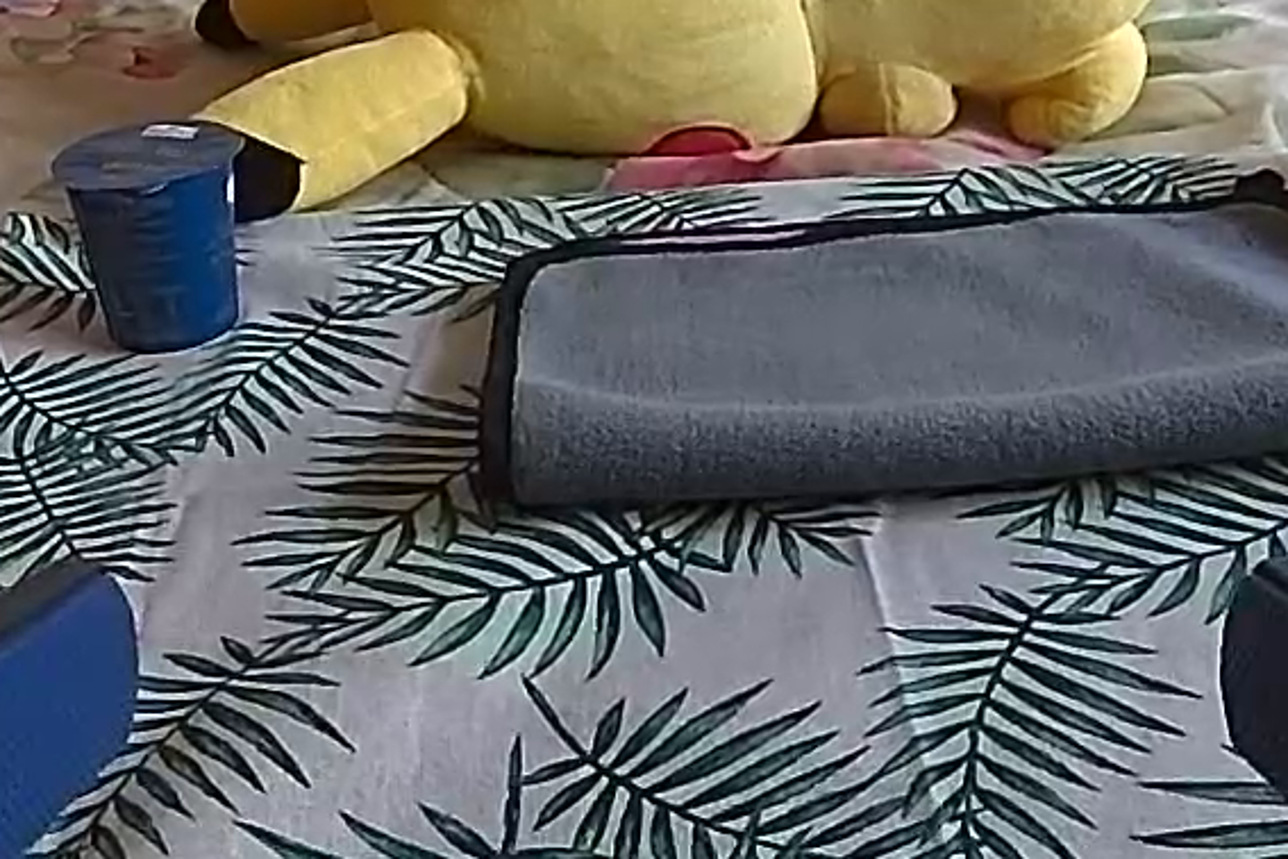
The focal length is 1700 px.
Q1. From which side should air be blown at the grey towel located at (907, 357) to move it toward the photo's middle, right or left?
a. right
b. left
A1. a.

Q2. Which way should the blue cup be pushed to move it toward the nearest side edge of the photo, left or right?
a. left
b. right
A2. a.

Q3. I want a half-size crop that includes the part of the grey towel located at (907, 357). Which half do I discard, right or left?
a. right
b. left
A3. b.

